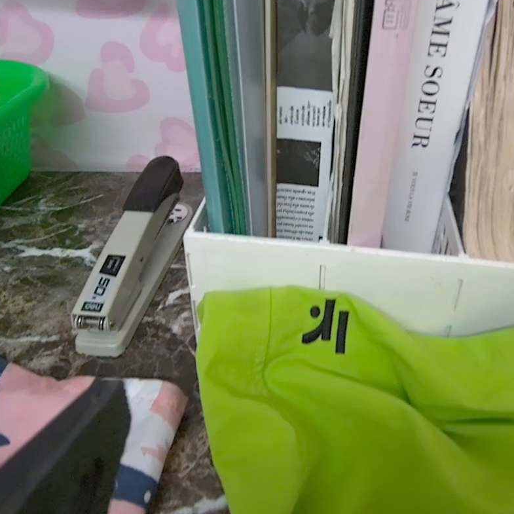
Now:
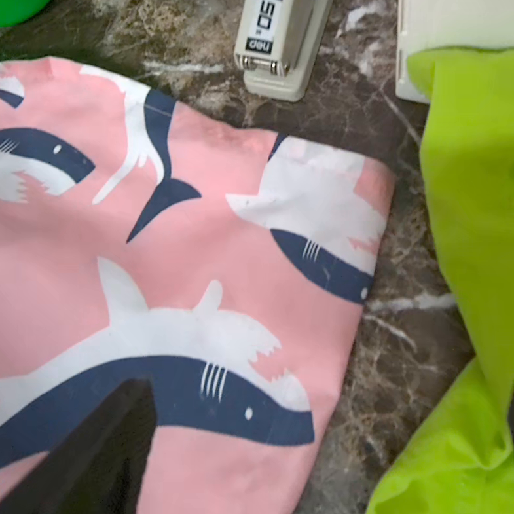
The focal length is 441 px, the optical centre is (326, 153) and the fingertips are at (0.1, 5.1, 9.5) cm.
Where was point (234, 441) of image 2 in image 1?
out of view
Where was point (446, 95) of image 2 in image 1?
[209, 313]
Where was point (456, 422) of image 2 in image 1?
out of view
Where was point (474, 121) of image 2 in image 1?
[225, 329]
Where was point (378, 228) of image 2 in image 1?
[167, 437]
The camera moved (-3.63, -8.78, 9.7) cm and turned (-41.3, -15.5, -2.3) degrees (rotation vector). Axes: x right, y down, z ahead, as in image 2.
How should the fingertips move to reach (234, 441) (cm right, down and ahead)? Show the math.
In image 1: out of view, so can't triangulate
Estimated depth ≈ 17.8 cm
Right of the camera ≈ -3.7 cm
Down from the camera ≈ 10.9 cm
From the fingertips = (right, down, depth) - fingertips = (-3.7, 10.9, 17.8) - (0.1, 5.1, 9.5) = (-3.8, 5.8, 8.3) cm
Between the fingers? no
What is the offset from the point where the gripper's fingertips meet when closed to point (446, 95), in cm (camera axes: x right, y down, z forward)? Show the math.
In image 1: (209, 313)
Lens distortion: small, but non-square pixels can throw off triangulation
Estimated depth ≈ 15.5 cm
Right of the camera = (x - centre x) · depth / focal length = (446 - 326) · 15.5 / 441 = 4.2 cm
Down from the camera = (y - centre y) · depth / focal length = (95 - 153) · 15.5 / 441 = -2.0 cm
From the fingertips = (right, down, depth) - fingertips = (4.2, -2.0, 15.5) - (0.1, 5.1, 9.5) = (4.1, -7.1, 6.0) cm
Between the fingers? no
